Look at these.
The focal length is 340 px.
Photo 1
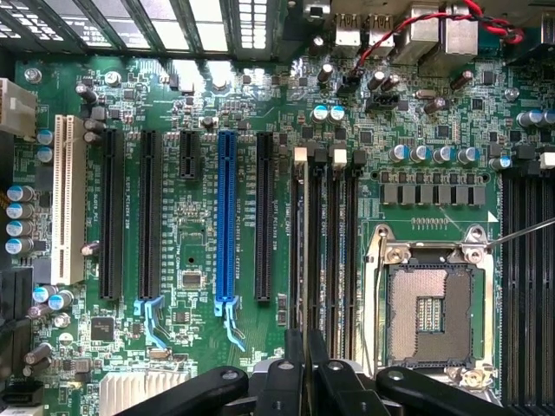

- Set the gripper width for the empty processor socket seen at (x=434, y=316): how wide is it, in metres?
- 0.048 metres
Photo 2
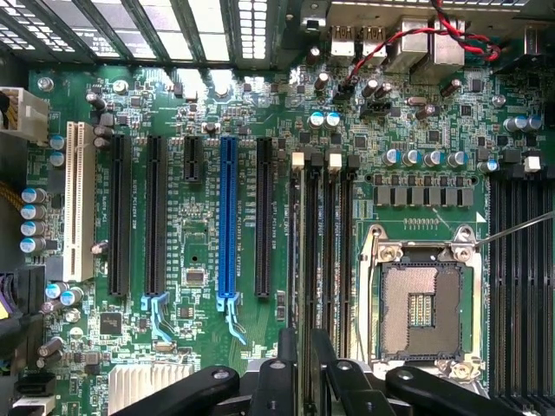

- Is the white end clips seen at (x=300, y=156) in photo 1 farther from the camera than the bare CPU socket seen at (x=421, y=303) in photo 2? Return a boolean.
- false
